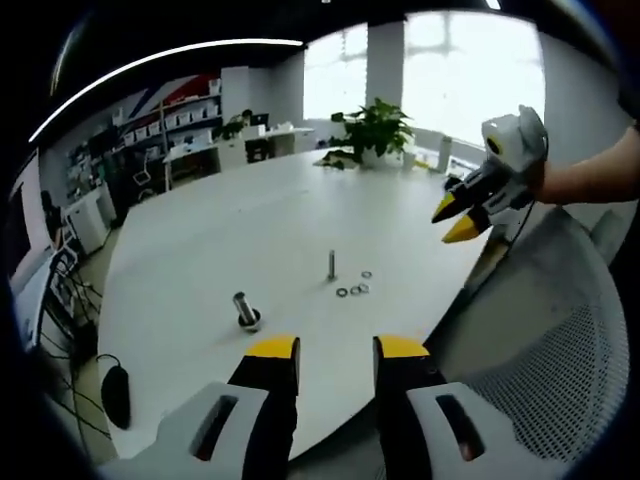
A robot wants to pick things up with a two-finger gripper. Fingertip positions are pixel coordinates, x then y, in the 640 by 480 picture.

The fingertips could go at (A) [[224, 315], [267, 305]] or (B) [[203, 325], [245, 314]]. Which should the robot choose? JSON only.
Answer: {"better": "A", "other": "finger_hits_object"}

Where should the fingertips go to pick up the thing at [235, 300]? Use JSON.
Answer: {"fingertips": [[234, 321], [255, 301]]}

